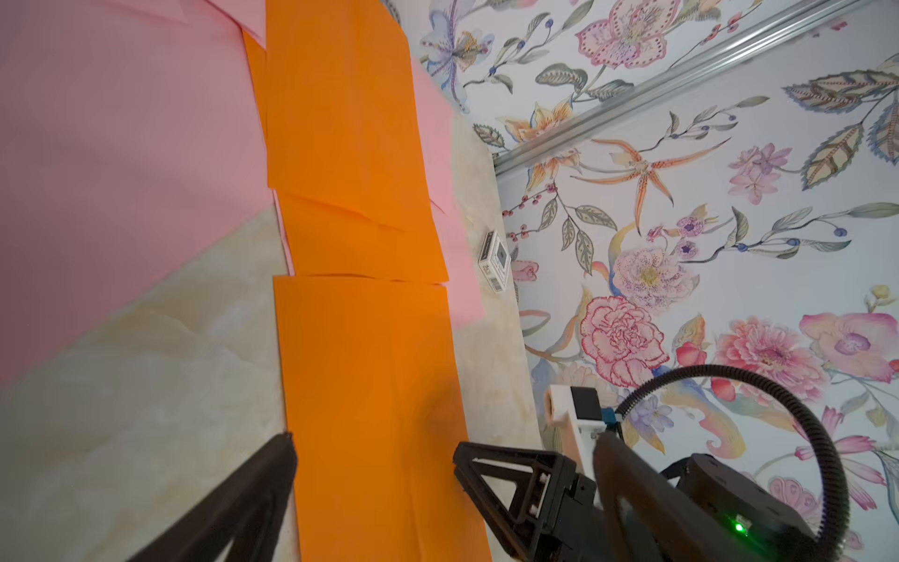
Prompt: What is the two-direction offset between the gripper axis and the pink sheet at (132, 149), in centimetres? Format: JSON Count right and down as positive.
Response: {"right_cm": -16.2, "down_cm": -6.9}

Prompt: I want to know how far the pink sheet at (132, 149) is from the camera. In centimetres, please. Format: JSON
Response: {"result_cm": 16.3}

